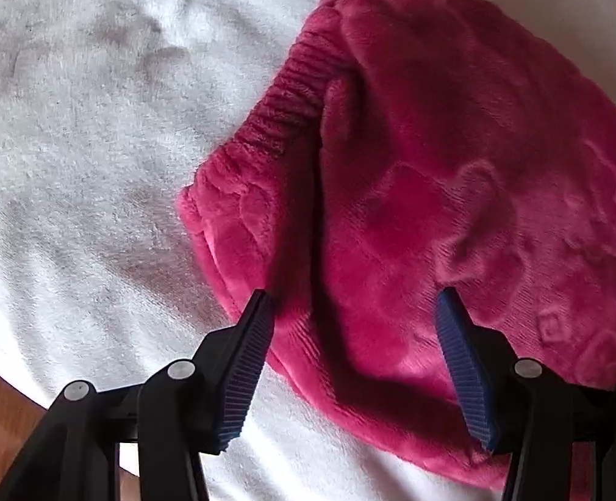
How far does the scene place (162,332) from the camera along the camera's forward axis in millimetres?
178

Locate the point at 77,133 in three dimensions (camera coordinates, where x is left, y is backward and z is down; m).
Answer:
(0.134, -0.179, -0.060)

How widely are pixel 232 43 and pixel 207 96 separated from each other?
37 millimetres

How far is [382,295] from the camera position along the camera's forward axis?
14.7 centimetres

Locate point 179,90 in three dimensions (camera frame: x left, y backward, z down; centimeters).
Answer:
(7.4, -18.5, -8.5)

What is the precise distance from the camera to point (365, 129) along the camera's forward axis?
14.4cm

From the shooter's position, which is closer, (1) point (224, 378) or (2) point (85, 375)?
(1) point (224, 378)

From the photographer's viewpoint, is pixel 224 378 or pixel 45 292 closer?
pixel 224 378

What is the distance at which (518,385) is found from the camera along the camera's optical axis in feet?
0.233

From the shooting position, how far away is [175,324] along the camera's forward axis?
0.584 ft

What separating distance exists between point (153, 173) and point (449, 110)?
0.147m

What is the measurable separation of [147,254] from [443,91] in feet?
0.521

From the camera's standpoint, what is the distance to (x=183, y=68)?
18.7 centimetres

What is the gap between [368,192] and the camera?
145mm

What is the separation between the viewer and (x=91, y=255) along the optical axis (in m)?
0.177

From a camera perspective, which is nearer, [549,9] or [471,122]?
[471,122]

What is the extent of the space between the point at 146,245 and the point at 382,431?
14.1 cm
